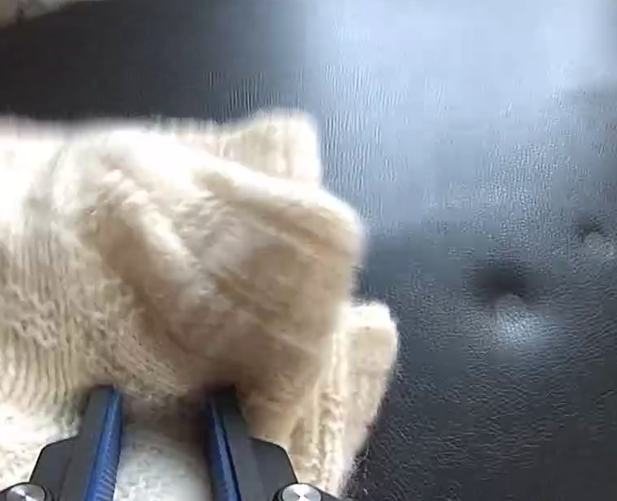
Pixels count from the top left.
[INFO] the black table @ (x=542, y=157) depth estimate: 9.5 in
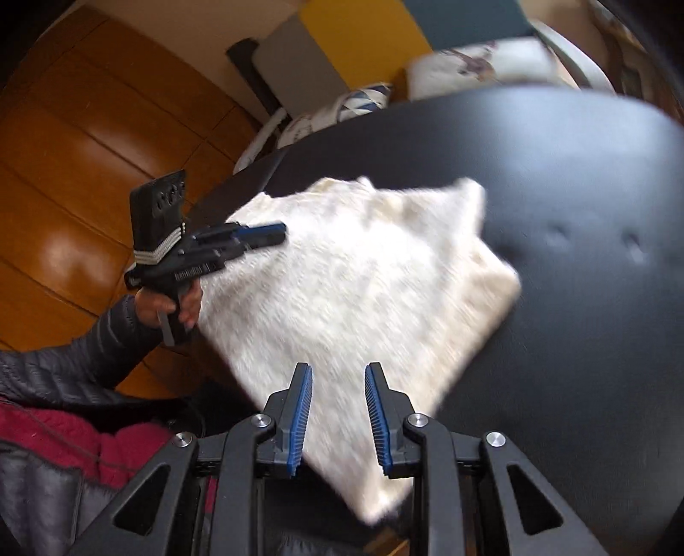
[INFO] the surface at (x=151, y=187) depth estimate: 6.7 in
